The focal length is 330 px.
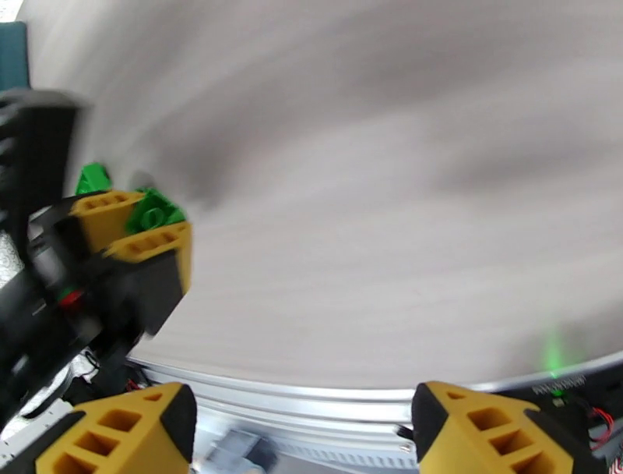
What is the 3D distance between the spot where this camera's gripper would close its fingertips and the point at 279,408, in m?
0.235

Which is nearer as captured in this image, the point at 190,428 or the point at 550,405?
the point at 190,428

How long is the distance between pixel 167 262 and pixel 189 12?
0.165 m

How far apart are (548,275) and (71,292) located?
24.0 centimetres

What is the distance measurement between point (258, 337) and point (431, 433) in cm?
20.0

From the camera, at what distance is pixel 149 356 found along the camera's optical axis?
378 mm

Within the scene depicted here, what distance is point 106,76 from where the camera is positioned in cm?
22.1

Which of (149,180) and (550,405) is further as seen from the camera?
(149,180)

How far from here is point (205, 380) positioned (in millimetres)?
330

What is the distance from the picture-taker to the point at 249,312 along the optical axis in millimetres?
250

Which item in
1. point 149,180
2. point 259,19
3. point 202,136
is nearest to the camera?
point 259,19

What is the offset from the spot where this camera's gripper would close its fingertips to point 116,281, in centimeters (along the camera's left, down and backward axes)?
(8.8, -3.1, -3.8)

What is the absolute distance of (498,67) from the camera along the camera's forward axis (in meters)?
0.116

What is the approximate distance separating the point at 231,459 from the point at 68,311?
0.908 ft

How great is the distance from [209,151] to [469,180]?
0.520 ft

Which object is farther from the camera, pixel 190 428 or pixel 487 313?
pixel 487 313

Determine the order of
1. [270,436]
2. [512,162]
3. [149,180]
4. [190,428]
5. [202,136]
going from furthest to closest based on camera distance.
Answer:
[270,436] > [149,180] > [202,136] > [512,162] > [190,428]

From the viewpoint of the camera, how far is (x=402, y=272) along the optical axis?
7.17 inches

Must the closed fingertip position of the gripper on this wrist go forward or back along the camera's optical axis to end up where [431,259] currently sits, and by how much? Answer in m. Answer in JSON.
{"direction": "forward", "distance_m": 0.082}

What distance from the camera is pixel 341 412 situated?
0.257m

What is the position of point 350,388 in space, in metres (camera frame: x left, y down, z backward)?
(-0.033, 0.115, -0.239)

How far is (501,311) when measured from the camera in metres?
0.163

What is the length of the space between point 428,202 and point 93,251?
19.3cm

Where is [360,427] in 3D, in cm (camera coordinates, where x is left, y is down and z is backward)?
(-4.6, 16.6, -25.6)

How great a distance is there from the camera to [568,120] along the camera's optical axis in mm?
109

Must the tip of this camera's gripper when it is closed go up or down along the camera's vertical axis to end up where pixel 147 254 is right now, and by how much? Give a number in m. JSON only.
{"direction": "up", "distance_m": 0.043}

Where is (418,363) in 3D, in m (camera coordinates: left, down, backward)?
(-0.074, 0.082, -0.202)
